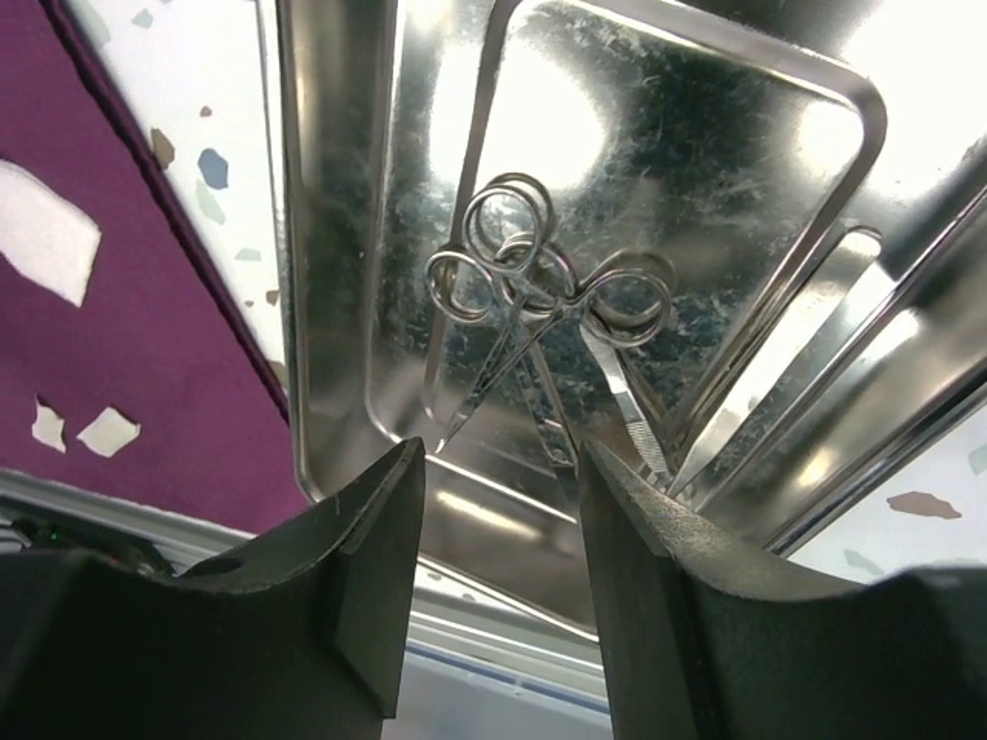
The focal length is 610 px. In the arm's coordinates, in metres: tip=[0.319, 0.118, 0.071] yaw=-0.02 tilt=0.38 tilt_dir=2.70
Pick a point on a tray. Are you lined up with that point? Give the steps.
Tray: at (326, 232)
Going straight down, the gripper lands at: (565, 319)
Error right in the image: about -0.068 m
Error up in the image: about 0.029 m
Image right, in the arm's axes = (cos(yaw), sin(yaw)) = (cos(-0.02), sin(-0.02)) = (1.000, -0.020)
Image up, in the arm's axes = (-sin(yaw), cos(yaw)) = (0.020, 1.000)
Move = error right * image right + error up * image up = -0.068 * (1.000, -0.020) + 0.029 * (0.020, 1.000) = (-0.067, 0.030) m
Goal = tip + move = (0.319, 0.118) + (-0.067, 0.030) = (0.252, 0.148) m
Length of the move = sqrt((-0.067)^2 + 0.030^2) = 0.073 m
Lined up (within 0.02 m)? 0.073 >= 0.02, so no
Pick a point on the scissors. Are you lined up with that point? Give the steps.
Scissors: at (525, 295)
Going straight down, the gripper lands at: (565, 319)
Error right in the image: about -0.014 m
Error up in the image: about 0.006 m
Image right, in the arm's axes = (cos(yaw), sin(yaw)) = (cos(-0.02), sin(-0.02)) = (1.000, -0.020)
Image up, in the arm's axes = (-sin(yaw), cos(yaw)) = (0.020, 1.000)
Move = error right * image right + error up * image up = -0.014 * (1.000, -0.020) + 0.006 * (0.020, 1.000) = (-0.014, 0.006) m
Goal = tip + move = (0.319, 0.118) + (-0.014, 0.006) = (0.305, 0.124) m
Length of the move = sqrt((-0.014)^2 + 0.006^2) = 0.015 m
Lined up (within 0.02 m)? 0.015 < 0.02, so yes
